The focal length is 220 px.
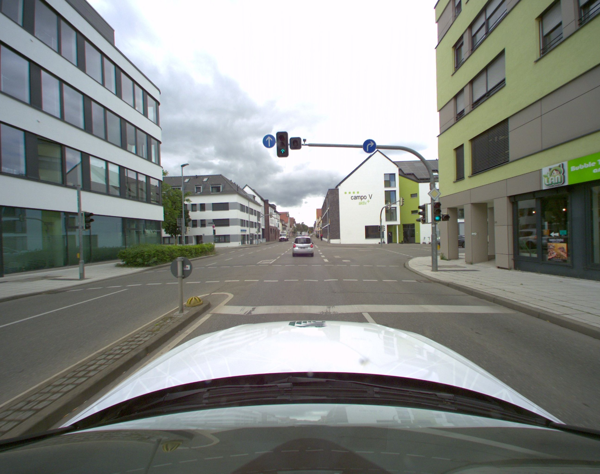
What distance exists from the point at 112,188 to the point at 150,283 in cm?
1276

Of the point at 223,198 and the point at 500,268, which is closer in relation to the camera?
the point at 500,268

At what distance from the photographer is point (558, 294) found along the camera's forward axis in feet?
17.4

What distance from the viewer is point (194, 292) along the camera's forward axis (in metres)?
6.71

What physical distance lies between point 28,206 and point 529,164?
22.3 meters

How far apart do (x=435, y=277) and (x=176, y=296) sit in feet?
28.2

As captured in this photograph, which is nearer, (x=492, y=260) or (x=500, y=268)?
(x=500, y=268)

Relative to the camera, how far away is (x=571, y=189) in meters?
7.55

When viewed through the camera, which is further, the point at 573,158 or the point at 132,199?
the point at 132,199

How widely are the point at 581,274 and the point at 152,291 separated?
13857mm

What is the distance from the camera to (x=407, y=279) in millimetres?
8229

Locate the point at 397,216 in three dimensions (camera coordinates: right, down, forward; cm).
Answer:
(1609, -319, 3888)

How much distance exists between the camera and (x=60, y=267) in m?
15.0

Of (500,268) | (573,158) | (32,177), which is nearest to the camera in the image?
(573,158)

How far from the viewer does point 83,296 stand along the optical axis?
7202mm

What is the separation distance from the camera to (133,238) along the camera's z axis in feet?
133

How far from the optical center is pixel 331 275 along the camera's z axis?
28.5 ft

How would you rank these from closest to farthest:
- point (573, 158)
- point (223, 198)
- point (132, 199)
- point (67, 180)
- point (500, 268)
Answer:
point (573, 158) → point (500, 268) → point (67, 180) → point (132, 199) → point (223, 198)

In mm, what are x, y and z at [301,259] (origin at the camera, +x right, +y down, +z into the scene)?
(-187, 1598, 15455)

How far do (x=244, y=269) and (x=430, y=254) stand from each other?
15.4 m

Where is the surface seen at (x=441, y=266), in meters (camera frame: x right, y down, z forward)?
(6.79, 1.50, 11.09)

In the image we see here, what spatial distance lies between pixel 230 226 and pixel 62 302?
3289 cm

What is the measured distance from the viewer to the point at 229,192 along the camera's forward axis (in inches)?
1522
